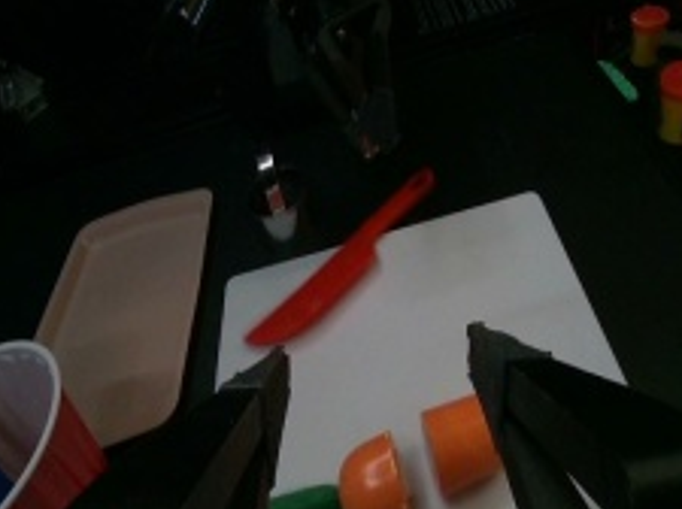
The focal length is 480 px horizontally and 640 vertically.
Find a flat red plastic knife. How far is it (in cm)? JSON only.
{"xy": [341, 262], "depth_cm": 38.5}
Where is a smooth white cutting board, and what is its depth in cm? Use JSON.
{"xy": [559, 286], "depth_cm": 34.0}
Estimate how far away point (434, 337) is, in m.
0.34
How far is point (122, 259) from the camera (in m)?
0.45
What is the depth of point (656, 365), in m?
0.29
